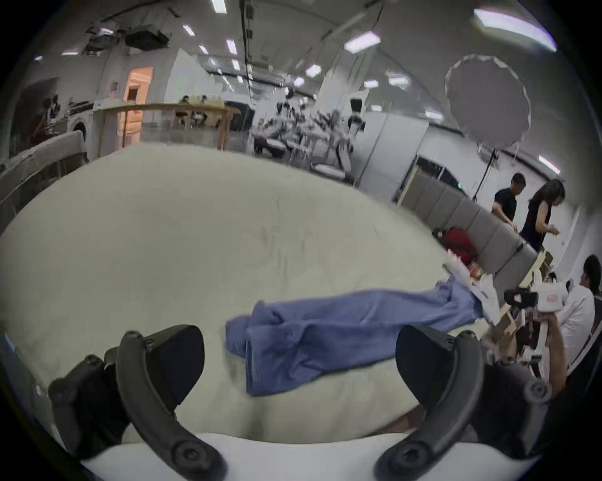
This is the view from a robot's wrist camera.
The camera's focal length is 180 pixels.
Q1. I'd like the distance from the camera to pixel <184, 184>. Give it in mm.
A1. 428 mm.

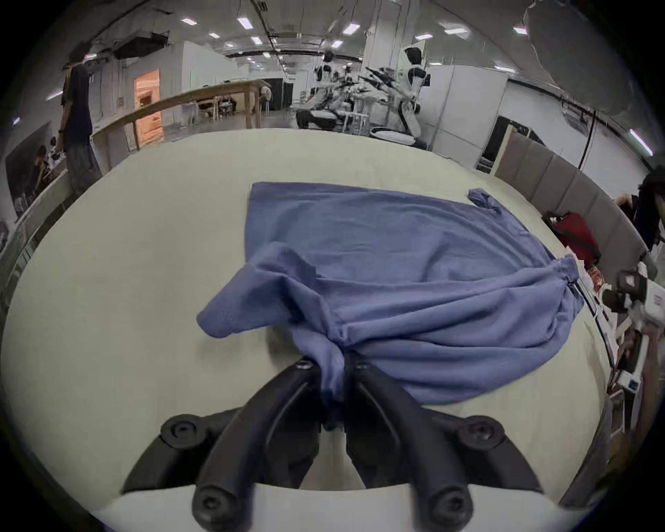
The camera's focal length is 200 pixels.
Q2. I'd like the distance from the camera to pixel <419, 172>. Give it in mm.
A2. 437 mm.

